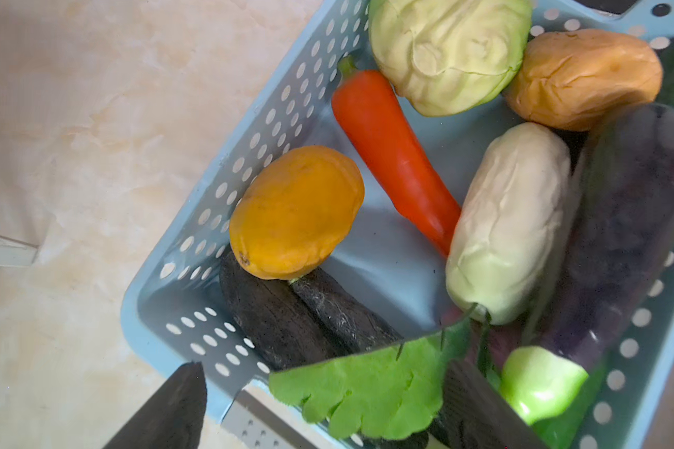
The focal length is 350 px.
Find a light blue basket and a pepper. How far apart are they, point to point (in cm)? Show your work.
Light blue basket: at (388, 266), depth ≈ 22.9 cm
Pepper: at (367, 112), depth ≈ 21.3 cm
Gap in the image plane ≈ 9.4 cm
Depth gap = 22.9 - 21.3 = 1.6 cm
Total distance = √(gap in the image plane² + depth gap²) = √(9.4² + 1.6²) = 9.5 cm
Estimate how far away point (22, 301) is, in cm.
23.5
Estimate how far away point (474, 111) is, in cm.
24.5
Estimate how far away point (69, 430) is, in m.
0.218
